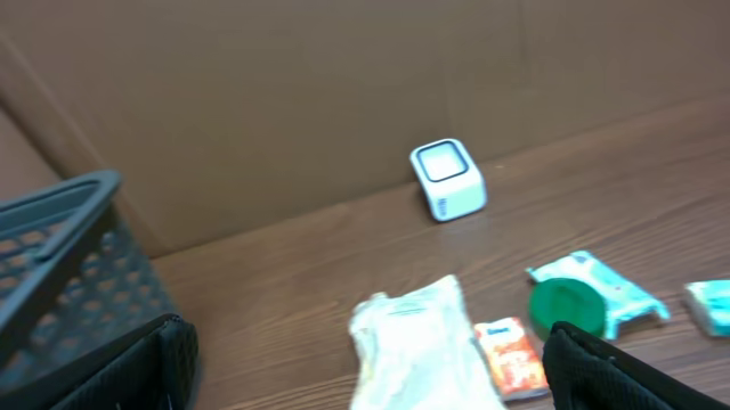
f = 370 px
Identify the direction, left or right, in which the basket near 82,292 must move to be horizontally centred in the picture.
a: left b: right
b
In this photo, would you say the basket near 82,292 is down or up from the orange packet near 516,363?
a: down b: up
b
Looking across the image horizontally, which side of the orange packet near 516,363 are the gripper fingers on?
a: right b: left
b
